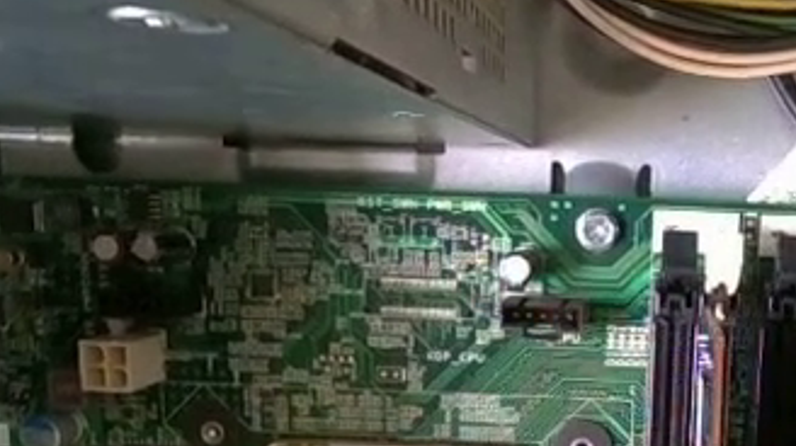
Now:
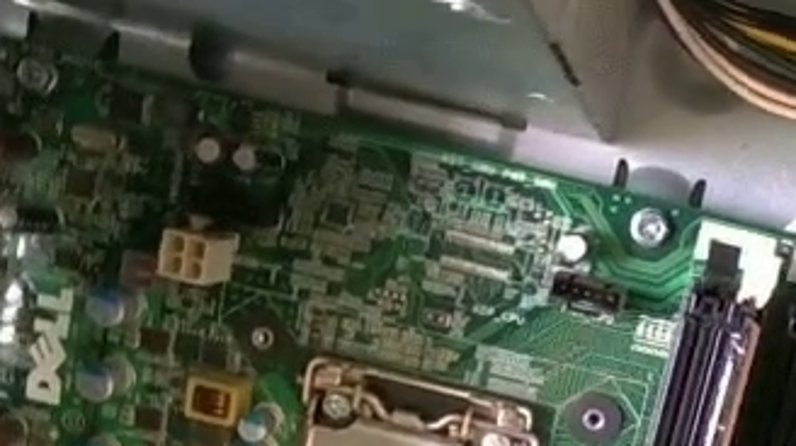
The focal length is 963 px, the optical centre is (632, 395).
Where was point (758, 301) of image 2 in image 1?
[728, 287]
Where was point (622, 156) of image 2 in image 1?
[554, 158]
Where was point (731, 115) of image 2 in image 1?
[662, 88]
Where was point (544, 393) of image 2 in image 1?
[523, 432]
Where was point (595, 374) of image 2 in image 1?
[573, 400]
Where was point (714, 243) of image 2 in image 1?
[668, 232]
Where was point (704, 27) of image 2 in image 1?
out of view
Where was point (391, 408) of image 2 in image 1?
out of view
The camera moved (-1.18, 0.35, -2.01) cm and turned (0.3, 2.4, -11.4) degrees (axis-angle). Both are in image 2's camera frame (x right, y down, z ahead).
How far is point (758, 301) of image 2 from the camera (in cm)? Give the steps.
Match in image 1: (728, 287)
Lens distortion: small
Corrected for the turn = (728, 287) rotated by (-0.3, -2.4, 11.4) degrees = (706, 309)
Parallax in x = 706 - 758 = -52 px
Pixels from centre = 706 - 632 = 74 px
Depth = (focal length * move right - pixels from centre * move ahead) / parallax = (963 * (-1.18) - 74 * (-2.01)) / (-52) = (-1136.34 - (-148.74)) / (-52) = -987.6 / (-52) = 19.0 cm
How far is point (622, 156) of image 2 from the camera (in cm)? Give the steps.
Match in image 1: (554, 158)
Lens distortion: small
Corrected for the turn = (554, 158) rotated by (-0.3, -2.4, 11.4) degrees = (562, 148)
Parallax in x = 562 - 622 = -60 px
Pixels from centre = 562 - 632 = -70 px
Depth = (focal length * move right - pixels from centre * move ahead) / parallax = (963 * (-1.18) - (-70) * (-2.01)) / (-60) = (-1136.34 - 140.7) / (-60) = -1277.04 / (-60) = 21.3 cm
